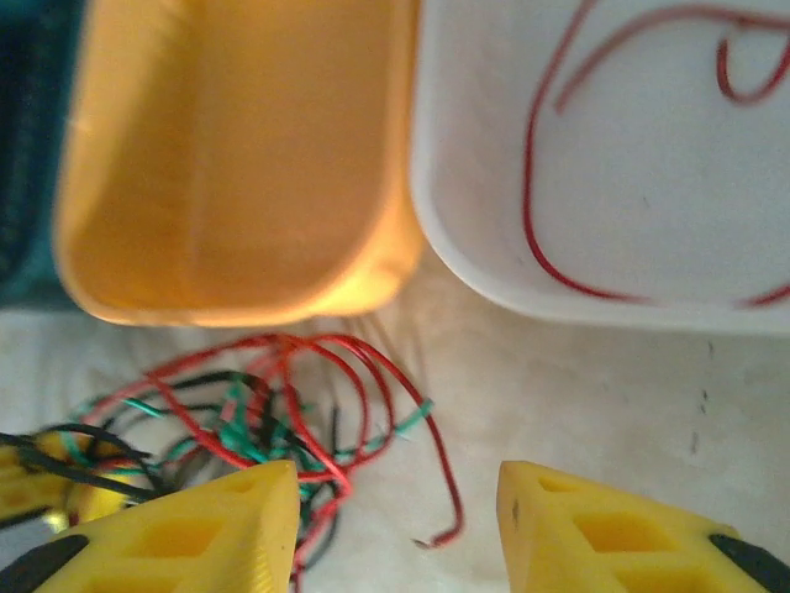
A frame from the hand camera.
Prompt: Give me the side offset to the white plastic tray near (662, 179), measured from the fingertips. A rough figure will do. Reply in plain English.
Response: Roughly 10 cm right for the white plastic tray near (662, 179).

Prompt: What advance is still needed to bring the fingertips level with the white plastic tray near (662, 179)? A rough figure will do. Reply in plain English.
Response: 11 cm along the approach axis.

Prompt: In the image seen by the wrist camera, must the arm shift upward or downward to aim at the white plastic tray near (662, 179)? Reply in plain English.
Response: Needs to go up.

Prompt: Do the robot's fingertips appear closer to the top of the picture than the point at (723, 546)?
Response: Yes.

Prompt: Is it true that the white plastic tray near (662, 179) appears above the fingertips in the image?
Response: Yes.

